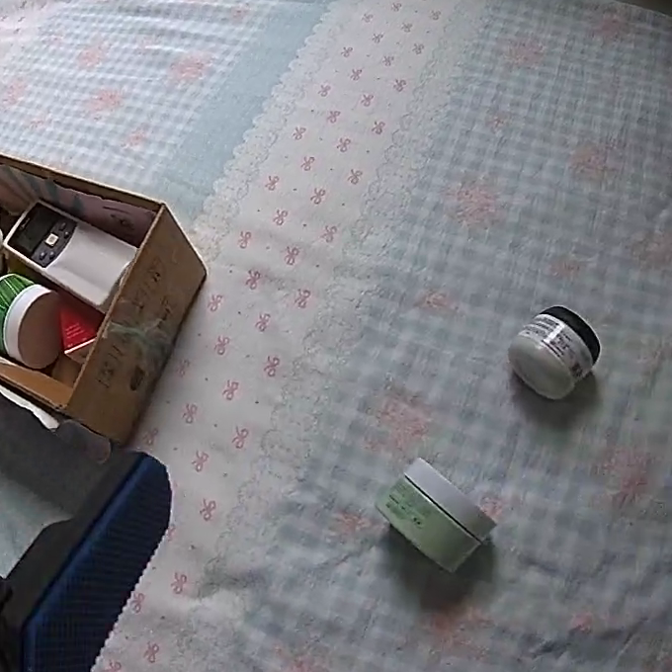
Q1. For a robot that picked up the box at <105, 393>, which way would it carry it to reach the small white jar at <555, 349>, left or right in the frame?
A1. Right

Q2. The white air-conditioner remote is fixed in place; which horizontal direction should the small white jar be shifted to reach it?
A2. Left

Q3. Which way in the image, up or down, should the robot move the box at <105, 393> to put it at the white air-conditioner remote?
A3. Up

Q4. Fingers open to 40 millimetres. Is the small white jar narrow enough for them? Write 1 for yes and 0 for no.
A4. 0

